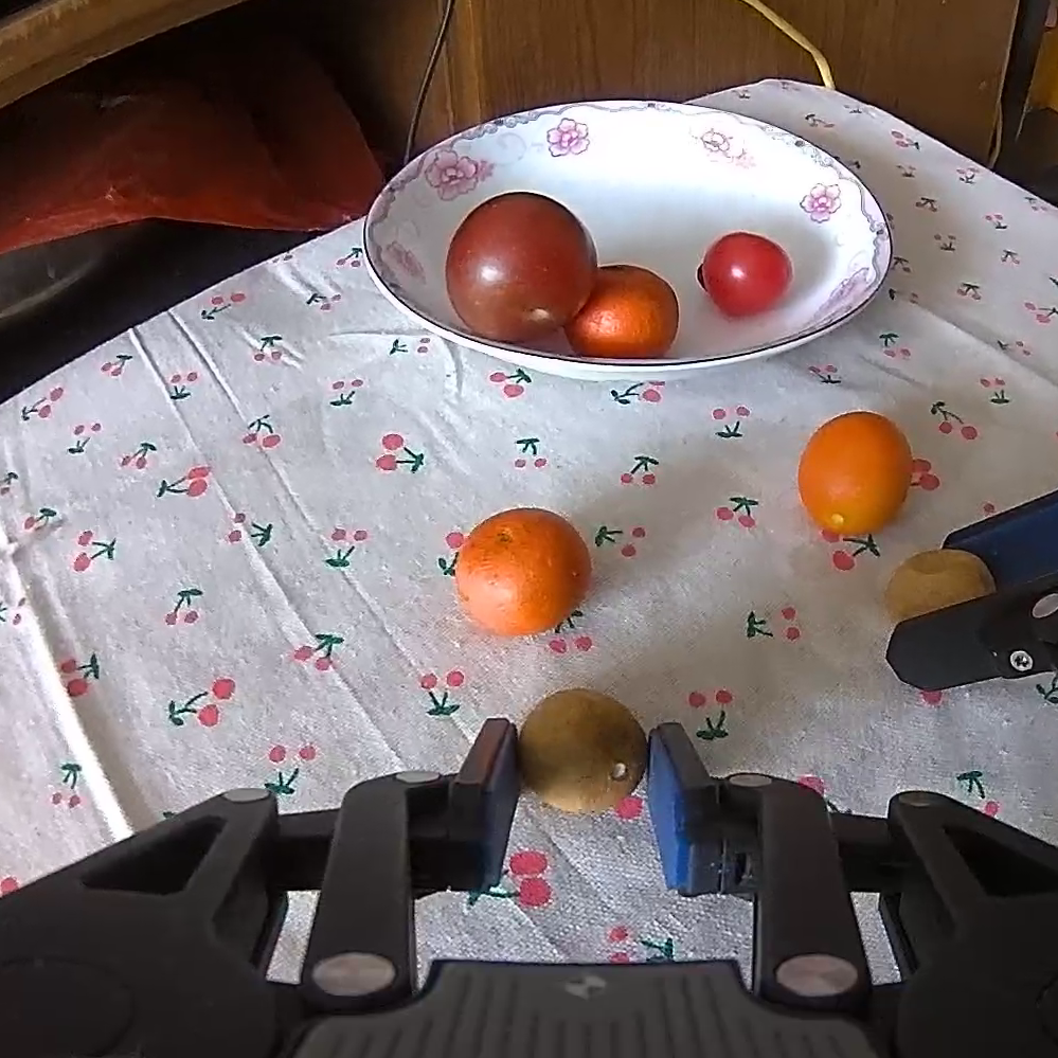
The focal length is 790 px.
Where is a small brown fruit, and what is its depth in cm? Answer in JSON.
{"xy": [581, 752], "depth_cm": 14.3}
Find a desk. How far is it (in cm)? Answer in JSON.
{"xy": [50, 501], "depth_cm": 21.5}
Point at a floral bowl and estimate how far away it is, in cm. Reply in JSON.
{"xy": [834, 173], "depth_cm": 26.6}
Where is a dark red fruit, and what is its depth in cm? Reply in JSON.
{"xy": [521, 265], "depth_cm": 19.3}
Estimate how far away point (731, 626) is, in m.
0.19
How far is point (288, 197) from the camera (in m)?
0.36
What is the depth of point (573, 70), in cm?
32.7
